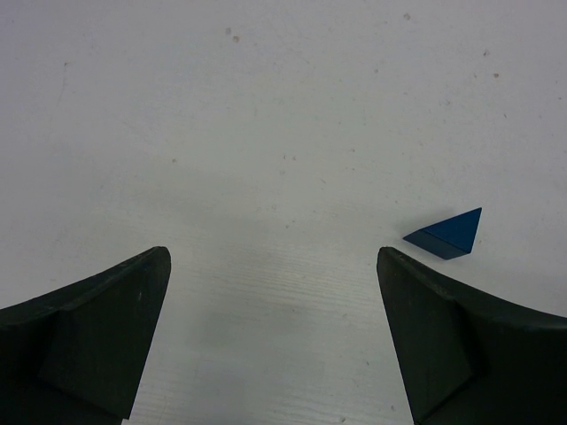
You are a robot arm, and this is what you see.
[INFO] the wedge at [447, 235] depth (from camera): 25.3 cm
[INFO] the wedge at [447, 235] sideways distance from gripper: Right: 12.5 cm
